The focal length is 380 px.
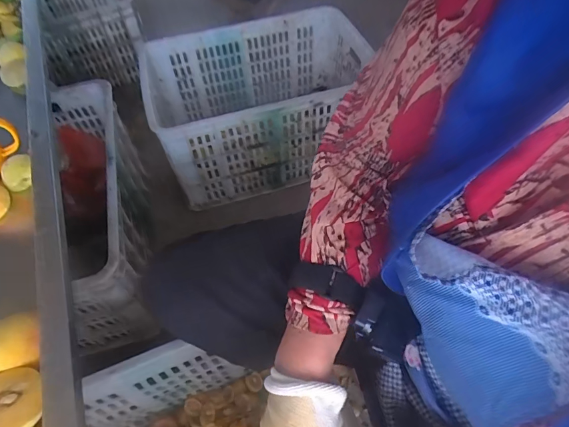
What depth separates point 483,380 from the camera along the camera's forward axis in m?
0.220

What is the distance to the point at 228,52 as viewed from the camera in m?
1.043

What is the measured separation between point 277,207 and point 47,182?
64.6cm

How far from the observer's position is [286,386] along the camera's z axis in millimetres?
285

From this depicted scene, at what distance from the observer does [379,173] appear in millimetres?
317

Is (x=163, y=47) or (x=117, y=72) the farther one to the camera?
(x=117, y=72)

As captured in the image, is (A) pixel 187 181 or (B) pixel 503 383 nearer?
(B) pixel 503 383

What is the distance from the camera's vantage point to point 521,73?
6.85 inches

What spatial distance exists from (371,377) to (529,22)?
344 mm

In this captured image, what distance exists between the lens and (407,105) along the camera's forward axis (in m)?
0.256

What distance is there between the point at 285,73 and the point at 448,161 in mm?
1026

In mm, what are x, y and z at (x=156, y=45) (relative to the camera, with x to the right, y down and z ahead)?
(-321, -421, 954)

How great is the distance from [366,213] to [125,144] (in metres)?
0.797

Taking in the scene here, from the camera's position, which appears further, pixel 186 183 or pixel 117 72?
pixel 117 72

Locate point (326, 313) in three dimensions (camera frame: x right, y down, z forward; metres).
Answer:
(0.033, 0.079, 0.302)

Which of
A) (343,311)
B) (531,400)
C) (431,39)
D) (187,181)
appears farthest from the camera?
(187,181)

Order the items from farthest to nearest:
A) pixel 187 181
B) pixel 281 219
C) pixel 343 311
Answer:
pixel 187 181 > pixel 281 219 > pixel 343 311

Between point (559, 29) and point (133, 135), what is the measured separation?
1.175 m

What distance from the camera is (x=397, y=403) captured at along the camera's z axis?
13.91 inches

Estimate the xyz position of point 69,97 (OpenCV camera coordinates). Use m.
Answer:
(-0.504, -0.272, 0.890)

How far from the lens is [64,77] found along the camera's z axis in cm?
120.6

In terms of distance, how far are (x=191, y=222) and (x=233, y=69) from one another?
0.457m

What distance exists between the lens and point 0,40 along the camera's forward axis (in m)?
0.737
